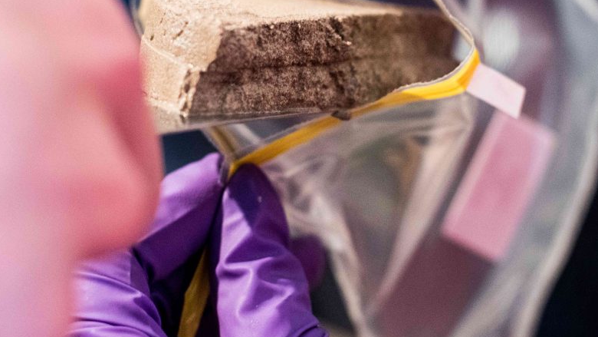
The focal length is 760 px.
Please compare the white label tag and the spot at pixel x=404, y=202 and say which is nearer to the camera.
The white label tag.
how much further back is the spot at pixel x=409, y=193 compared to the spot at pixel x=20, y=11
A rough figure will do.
by 6 inches
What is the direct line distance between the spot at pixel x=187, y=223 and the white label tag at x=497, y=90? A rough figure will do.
Somewhere around 4 inches.
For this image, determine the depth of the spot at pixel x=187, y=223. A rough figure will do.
Maybe 8 inches.
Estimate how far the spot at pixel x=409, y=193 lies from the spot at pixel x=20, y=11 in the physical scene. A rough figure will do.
My estimate is 7 inches.
